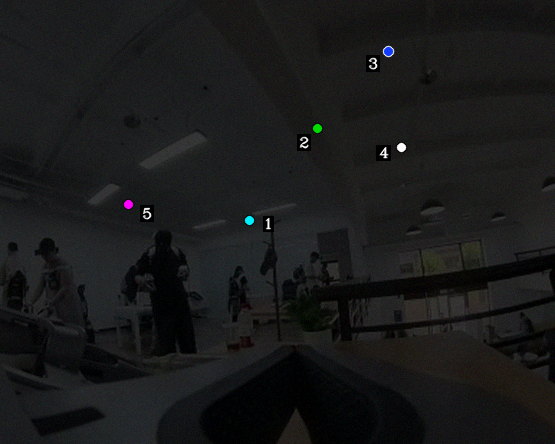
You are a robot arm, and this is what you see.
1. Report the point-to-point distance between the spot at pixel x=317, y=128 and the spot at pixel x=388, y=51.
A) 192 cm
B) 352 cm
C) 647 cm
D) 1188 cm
A) 192 cm
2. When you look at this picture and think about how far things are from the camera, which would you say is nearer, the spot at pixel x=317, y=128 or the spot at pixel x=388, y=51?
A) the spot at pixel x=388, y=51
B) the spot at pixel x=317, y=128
B) the spot at pixel x=317, y=128
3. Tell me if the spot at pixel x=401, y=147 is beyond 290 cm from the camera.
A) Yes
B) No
A) Yes
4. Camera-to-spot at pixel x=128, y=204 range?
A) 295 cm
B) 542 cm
B) 542 cm
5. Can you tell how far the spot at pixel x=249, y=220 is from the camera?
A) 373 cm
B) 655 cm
B) 655 cm
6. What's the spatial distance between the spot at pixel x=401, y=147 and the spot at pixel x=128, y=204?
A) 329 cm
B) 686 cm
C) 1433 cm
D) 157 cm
B) 686 cm
